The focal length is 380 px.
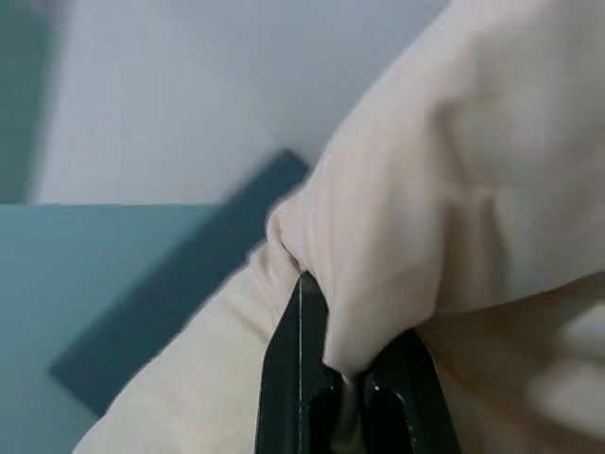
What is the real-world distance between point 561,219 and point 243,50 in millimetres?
866

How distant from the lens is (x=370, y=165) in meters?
0.069

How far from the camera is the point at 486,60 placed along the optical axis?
0.063 m

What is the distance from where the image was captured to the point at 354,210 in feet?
0.226

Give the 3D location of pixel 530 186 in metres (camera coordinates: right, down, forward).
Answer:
(0.038, -0.006, 0.064)

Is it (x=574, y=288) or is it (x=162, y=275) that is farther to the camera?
(x=162, y=275)

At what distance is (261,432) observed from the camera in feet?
0.208

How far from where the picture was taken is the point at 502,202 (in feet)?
0.214

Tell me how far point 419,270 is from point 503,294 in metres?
0.023

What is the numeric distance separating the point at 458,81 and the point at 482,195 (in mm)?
20

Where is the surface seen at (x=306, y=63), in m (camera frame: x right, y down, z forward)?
(0.003, -0.336, 0.815)

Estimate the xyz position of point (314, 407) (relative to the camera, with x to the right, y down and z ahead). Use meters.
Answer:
(0.002, 0.031, 0.065)

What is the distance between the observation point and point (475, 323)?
78 millimetres

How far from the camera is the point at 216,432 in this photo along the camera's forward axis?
107mm

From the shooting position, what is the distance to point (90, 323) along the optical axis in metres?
0.857

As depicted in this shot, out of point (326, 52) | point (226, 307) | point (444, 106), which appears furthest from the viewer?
point (326, 52)

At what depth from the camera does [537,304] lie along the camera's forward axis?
0.074 meters

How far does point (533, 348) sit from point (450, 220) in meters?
0.036

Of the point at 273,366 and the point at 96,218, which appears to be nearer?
the point at 273,366

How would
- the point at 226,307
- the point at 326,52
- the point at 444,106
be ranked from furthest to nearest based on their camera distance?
the point at 326,52, the point at 226,307, the point at 444,106

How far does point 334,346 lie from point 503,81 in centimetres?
5.4
